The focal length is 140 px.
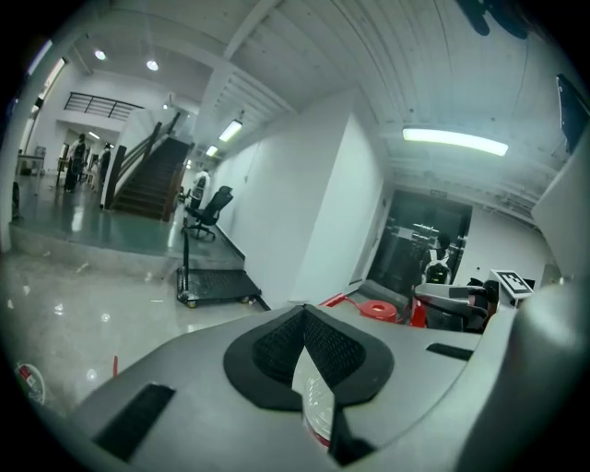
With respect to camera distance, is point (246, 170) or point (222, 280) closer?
point (222, 280)

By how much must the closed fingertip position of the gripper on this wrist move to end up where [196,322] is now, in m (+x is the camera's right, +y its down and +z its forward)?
(-0.958, 0.749, 0.901)

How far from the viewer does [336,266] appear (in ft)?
6.013

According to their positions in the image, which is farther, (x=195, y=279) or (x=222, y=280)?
(x=222, y=280)

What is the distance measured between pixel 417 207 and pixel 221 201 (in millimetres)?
4401

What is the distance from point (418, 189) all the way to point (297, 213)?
11.293ft

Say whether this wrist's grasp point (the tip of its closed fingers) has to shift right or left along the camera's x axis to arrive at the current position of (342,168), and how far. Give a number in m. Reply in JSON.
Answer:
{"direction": "right", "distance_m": 0.440}

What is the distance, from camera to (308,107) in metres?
1.665

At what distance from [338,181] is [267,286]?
4.660 ft

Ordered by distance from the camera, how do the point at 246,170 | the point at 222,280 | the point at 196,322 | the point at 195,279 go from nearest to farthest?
the point at 196,322
the point at 195,279
the point at 222,280
the point at 246,170

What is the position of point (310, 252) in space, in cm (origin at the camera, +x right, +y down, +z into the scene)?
(11.0, 15.3, 133.8)

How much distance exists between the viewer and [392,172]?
2.672 metres

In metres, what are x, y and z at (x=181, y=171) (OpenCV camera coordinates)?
(-2.533, -1.410, 2.324)

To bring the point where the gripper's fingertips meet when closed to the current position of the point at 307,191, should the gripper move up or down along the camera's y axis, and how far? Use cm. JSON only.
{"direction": "up", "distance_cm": 52.3}

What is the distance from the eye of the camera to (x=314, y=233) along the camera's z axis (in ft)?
4.299

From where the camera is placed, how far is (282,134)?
1.977 meters

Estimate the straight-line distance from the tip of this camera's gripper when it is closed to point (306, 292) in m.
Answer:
1.513

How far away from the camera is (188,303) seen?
3.651 feet

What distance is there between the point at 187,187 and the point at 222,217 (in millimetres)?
7267

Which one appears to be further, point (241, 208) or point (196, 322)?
point (241, 208)

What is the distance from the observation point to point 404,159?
207.6 cm

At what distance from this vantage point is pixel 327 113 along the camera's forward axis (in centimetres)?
138.6

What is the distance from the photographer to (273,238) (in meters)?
1.662

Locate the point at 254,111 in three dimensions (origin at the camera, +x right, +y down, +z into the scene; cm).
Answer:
(-83.9, -239.8, 207.6)

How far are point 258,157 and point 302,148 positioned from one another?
121.4cm

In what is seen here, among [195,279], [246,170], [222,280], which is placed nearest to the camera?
[195,279]

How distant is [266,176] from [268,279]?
4.926 ft
